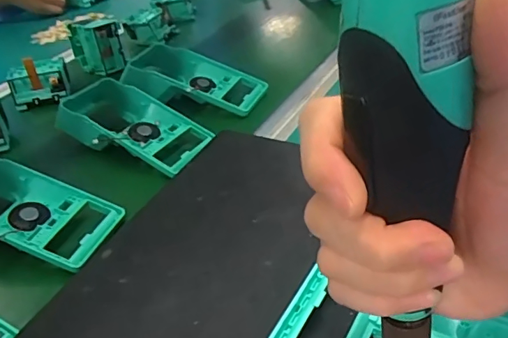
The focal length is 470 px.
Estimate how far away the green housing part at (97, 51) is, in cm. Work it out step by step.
Edges: (92, 19), (102, 76)
Physical size ≈ 8.8 cm
Size in pixels = √((102 - 92)² + (76 - 19)²) = 58 px
Distance = focal length × physical size / size in pixels = 470 × 8.8 / 58 = 71.3 cm
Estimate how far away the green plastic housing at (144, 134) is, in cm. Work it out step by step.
Edges: (63, 99), (200, 150)
Physical size ≈ 16.6 cm
Size in pixels = √((200 - 63)² + (150 - 99)²) = 146 px
Distance = focal length × physical size / size in pixels = 470 × 16.6 / 146 = 53.4 cm
